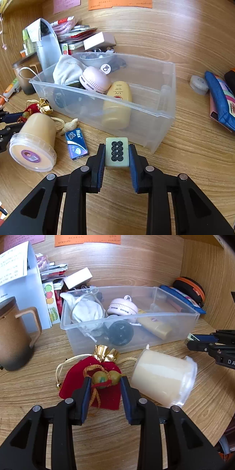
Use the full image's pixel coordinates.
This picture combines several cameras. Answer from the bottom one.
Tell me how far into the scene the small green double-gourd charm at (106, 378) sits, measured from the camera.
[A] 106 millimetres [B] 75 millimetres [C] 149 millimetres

A

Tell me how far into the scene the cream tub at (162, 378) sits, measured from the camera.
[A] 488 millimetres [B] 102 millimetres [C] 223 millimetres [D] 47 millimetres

B

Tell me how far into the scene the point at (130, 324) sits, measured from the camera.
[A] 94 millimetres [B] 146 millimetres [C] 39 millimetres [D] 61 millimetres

B

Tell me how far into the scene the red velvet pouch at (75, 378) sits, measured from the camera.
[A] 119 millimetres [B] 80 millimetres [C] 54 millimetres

A

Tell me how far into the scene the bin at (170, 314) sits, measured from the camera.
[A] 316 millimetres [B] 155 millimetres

B

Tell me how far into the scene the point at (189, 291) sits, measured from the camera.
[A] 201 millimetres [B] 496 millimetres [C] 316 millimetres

C

